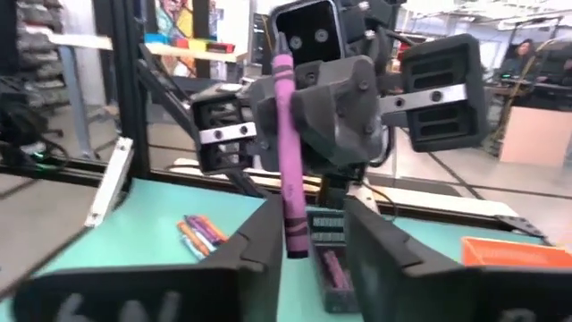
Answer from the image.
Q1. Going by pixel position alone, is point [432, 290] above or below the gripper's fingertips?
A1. Below

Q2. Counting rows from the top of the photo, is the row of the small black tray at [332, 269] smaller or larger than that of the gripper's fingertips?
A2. Larger

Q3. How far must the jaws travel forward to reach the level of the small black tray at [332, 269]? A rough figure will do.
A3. Approximately 0.22 m

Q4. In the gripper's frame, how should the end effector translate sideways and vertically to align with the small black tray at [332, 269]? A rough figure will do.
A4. Right: 0.05 m, down: 0.22 m

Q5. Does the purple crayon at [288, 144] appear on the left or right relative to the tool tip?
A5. Left

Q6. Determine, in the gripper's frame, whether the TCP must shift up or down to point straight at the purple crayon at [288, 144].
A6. Up

